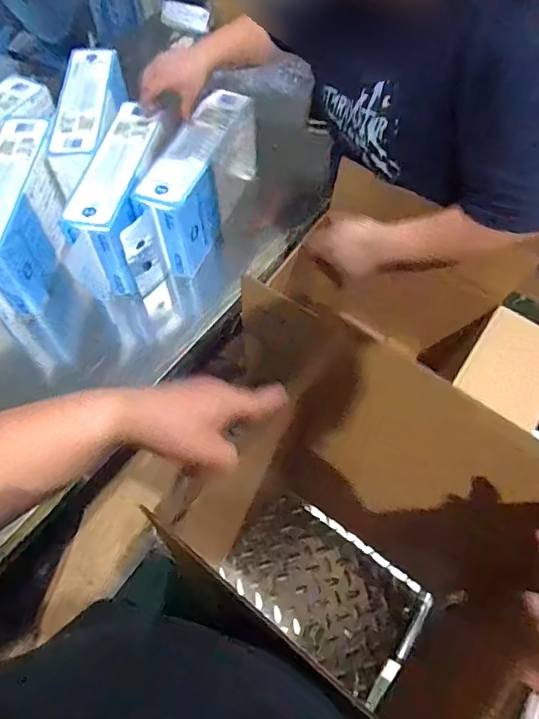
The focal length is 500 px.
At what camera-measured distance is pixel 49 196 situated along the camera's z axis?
0.850 m

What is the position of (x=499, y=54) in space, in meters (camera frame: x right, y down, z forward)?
(0.266, -0.354, 0.580)

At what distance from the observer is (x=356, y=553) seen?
0.959 metres

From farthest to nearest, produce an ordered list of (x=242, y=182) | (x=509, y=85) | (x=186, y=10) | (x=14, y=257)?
(x=186, y=10) > (x=242, y=182) > (x=14, y=257) > (x=509, y=85)

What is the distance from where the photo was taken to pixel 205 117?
0.883 meters

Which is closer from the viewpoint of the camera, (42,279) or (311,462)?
(42,279)

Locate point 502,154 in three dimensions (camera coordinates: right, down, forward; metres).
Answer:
(0.292, -0.257, 0.628)

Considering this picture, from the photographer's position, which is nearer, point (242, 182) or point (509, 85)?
point (509, 85)

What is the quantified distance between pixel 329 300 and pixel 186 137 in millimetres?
467

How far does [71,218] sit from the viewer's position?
733mm

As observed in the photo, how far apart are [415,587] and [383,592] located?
62 mm

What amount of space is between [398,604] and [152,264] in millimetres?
747

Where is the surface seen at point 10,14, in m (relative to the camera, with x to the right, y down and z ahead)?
(-1.093, -1.459, 2.100)

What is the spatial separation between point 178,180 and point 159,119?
156mm

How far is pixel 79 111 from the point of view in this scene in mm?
874

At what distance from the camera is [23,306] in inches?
31.29

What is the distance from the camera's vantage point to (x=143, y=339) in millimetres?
941

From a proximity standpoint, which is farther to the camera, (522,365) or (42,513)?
(522,365)

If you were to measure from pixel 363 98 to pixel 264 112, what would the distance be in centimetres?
51.5

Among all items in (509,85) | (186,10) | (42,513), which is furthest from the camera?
(186,10)

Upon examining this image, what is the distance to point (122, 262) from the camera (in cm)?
79.5

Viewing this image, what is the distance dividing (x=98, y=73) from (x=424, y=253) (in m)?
0.691

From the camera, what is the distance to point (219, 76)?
1.112 m
